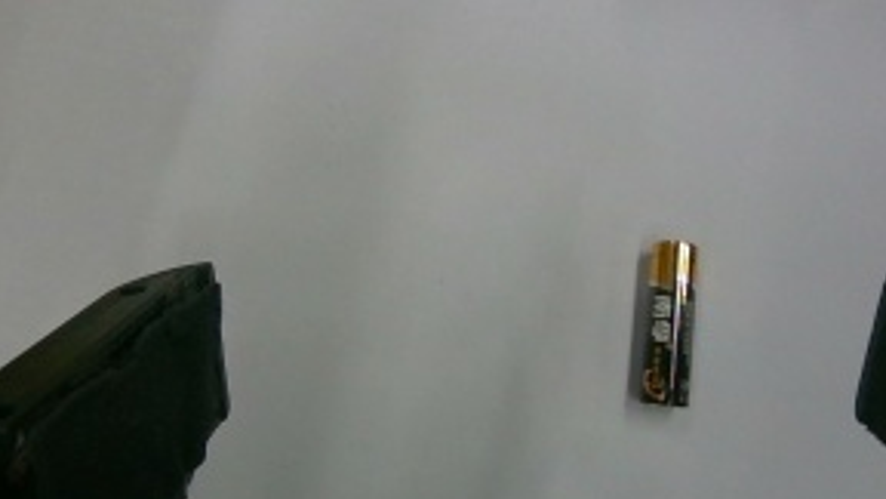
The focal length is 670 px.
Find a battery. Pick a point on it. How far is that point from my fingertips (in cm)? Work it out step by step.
Where the fingertips would meet: at (536, 313), depth ~ 11.4 cm
Battery: at (672, 266), depth ~ 20.1 cm
Ahead = object depth - fingertip depth = 20.1 - 11.4 = 8.7 cm
Right of the fingertips ~ 4.8 cm
Down from the fingertips ~ -0.8 cm
Straight-line distance = sqrt(ahead**2 + right**2 + down**2) = sqrt(8.7**2 + 4.8**2 + (-0.8)**2) = 10.0 cm
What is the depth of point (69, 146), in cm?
22.1
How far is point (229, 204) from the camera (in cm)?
21.7
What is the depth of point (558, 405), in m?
0.204
